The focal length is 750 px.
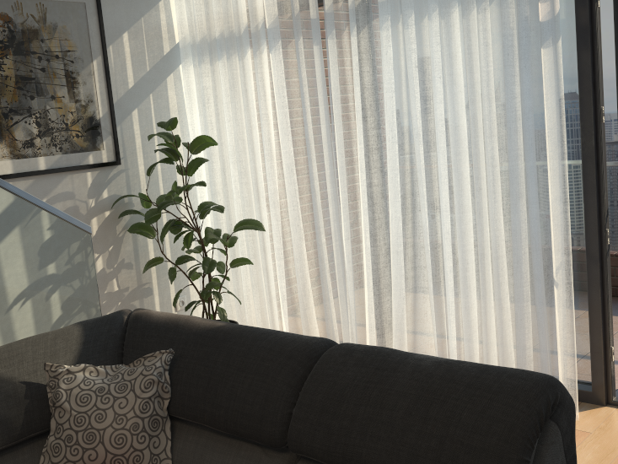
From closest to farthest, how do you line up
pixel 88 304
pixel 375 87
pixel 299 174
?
1. pixel 88 304
2. pixel 375 87
3. pixel 299 174

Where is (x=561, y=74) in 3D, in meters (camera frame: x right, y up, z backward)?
(1.02, 0.64, -3.02)

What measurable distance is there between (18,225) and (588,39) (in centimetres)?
237

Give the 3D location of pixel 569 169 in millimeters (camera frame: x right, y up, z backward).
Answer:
(1165, 277, -3343)

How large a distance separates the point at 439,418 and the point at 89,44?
315 centimetres

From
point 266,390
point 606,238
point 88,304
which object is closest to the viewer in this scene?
point 266,390

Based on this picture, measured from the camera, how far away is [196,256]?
185 inches

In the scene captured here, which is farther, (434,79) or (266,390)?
(434,79)

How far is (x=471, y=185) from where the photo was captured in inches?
136

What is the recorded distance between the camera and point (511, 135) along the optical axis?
317cm

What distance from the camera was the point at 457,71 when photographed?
3336 millimetres

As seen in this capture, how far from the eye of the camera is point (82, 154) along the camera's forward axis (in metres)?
4.05

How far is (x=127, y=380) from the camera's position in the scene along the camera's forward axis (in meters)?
2.24

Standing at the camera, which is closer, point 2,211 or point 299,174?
point 2,211

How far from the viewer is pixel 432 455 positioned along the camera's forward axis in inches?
65.8

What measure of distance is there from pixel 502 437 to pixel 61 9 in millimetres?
3319

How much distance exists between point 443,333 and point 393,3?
157 cm

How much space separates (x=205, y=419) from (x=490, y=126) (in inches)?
71.5

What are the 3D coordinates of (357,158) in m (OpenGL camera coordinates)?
(0.25, 0.38, -3.84)

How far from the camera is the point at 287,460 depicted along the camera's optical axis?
6.58ft

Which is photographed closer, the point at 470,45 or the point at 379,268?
the point at 470,45

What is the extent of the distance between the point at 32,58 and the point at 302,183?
154 centimetres

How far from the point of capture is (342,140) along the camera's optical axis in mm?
3794
